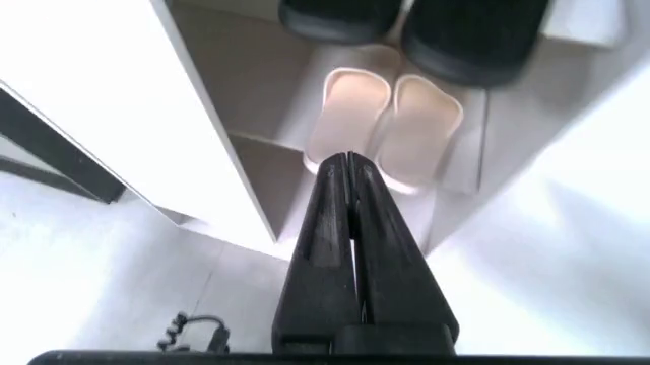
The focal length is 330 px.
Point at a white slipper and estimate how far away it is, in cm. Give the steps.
Location: (358, 90)
Endpoints: (323, 101), (379, 118)
Size in pixels = √((379 - 323)² + (118 - 101)²) = 59 px
Physical size ≈ 8.2 cm
Depth = focal length · physical size / size in pixels = 330 · 8.2 / 59 = 45.9 cm
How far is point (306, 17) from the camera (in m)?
0.273
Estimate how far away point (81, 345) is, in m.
0.712
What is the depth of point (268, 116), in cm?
46.5
